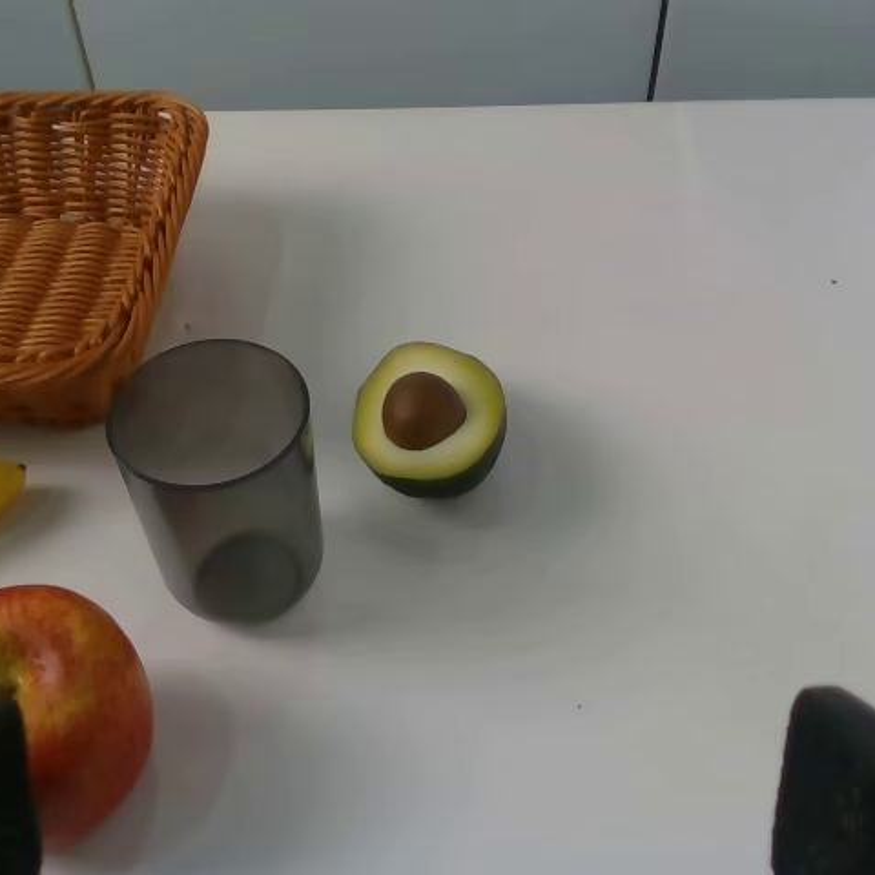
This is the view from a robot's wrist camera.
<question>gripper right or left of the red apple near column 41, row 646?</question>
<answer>right</answer>
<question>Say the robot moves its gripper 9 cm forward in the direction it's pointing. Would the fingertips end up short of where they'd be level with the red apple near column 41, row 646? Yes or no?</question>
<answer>yes</answer>
